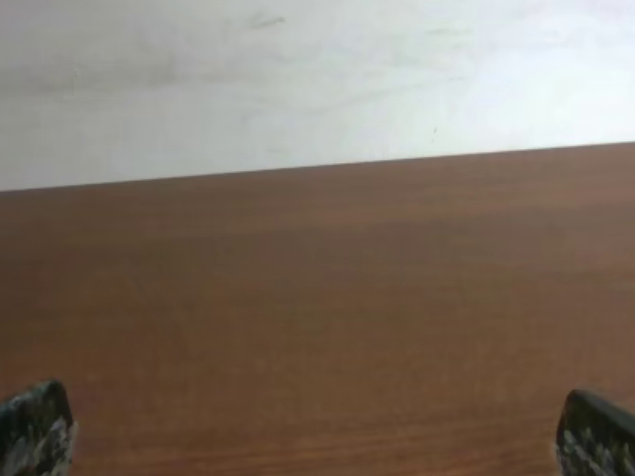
The surface at column 557, row 318 is how far from the pale wall at column 324, row 43? -> approximately 373 millimeters
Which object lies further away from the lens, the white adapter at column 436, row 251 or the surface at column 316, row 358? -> I can't find the white adapter in this picture.
Give me the depth of the surface at column 605, row 18. -> approximately 543 millimeters
